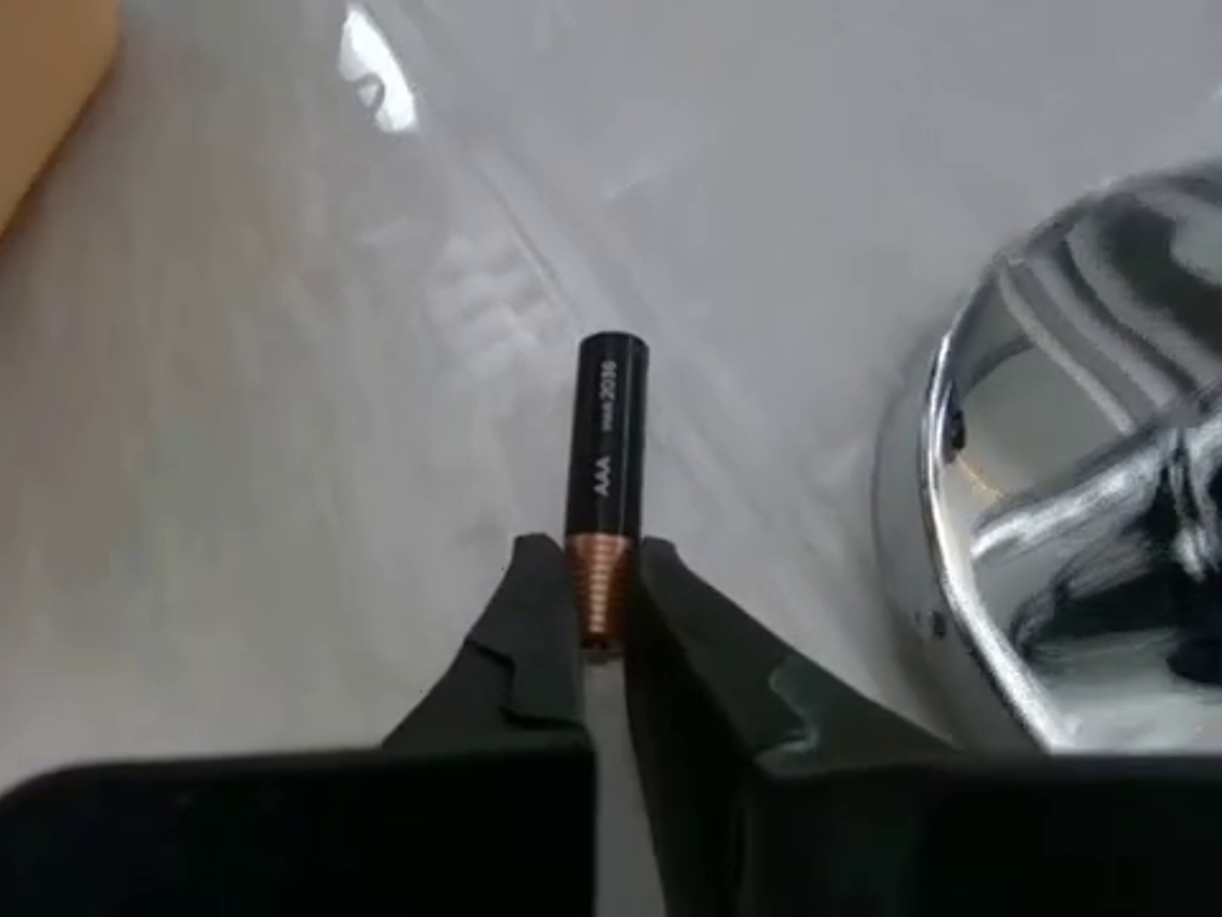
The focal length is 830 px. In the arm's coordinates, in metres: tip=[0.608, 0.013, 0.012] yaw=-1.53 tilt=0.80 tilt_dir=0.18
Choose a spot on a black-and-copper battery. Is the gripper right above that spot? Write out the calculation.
Black-and-copper battery: pixel (609, 398)
Going straight down, the gripper lands at: (627, 609)
Error right in the image ≈ -0.001 m
Error up in the image ≈ 0.027 m
Image right, in the arm's axes = (cos(yaw), sin(yaw)) = (cos(-1.53), sin(-1.53)) = (0.041, -0.999)
Image up, in the arm's axes = (-sin(yaw), cos(yaw)) = (0.999, 0.041)
Move = error right × image right + error up × image up = -0.001 × (0.041, -0.999) + 0.027 × (0.999, 0.041) = (0.027, 0.002) m
Target = tip + move = (0.608, 0.013) + (0.027, 0.002) = (0.635, 0.015) m
Length of the move = √(0.027² + 0.002²) = 0.027 m
Lined up (within 0.02 m)? 0.027 ≥ 0.02, so no
